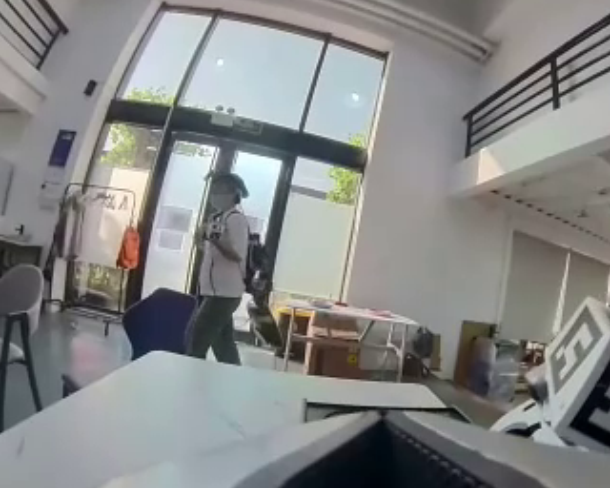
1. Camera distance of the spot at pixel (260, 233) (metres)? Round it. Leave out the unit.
3.60
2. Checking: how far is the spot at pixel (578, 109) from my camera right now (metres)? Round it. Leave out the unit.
1.55
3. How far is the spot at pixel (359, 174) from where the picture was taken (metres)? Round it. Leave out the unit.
3.74
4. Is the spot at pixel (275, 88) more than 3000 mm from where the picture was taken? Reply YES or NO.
YES
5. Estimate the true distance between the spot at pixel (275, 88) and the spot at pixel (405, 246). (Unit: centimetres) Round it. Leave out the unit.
271
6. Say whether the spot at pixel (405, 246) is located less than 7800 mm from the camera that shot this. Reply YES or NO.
YES
